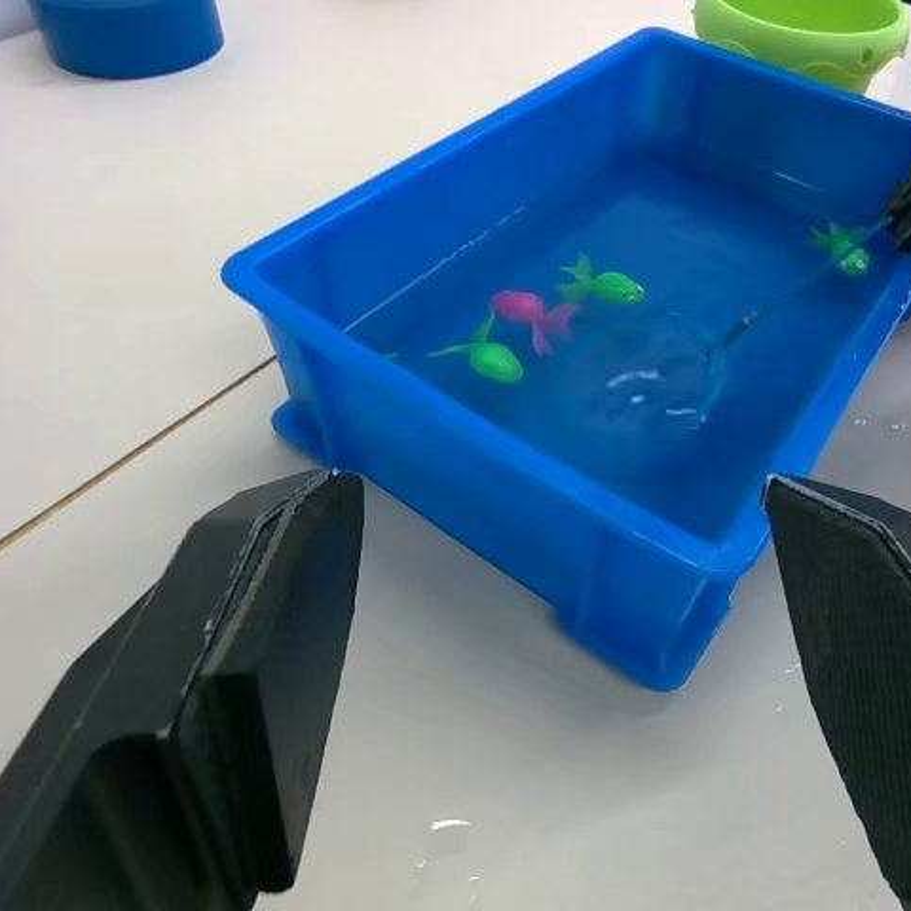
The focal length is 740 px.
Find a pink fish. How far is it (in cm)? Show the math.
Pixel: (517, 304)
Endpoints: (499, 314), (569, 332)
Size in the image = sqrt((569 - 499)^2 + (332 - 314)^2) = 72 px
Actual size ≈ 2.9 cm
Distance from the camera = focal length * actual size / size in the image = 740 * 2.9 / 72 = 29.8 cm
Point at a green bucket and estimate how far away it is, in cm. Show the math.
Pixel: (837, 42)
Endpoints: (722, 46), (906, 46)
Size in the image = 906 - 722 = 184 px
Actual size ≈ 8.4 cm
Distance from the camera = focal length * actual size / size in the image = 740 * 8.4 / 184 = 33.8 cm
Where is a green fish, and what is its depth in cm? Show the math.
Pixel: (841, 241)
Endpoints: (812, 243), (868, 254)
Size in the image = sqrt((868 - 812)^2 + (254 - 243)^2) = 57 px
Actual size ≈ 2.7 cm
Distance from the camera = focal length * actual size / size in the image = 740 * 2.7 / 57 = 35.1 cm
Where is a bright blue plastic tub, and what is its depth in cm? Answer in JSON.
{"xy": [693, 160], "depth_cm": 37.9}
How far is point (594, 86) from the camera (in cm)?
33.2
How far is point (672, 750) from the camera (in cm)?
20.2
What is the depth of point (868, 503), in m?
0.080
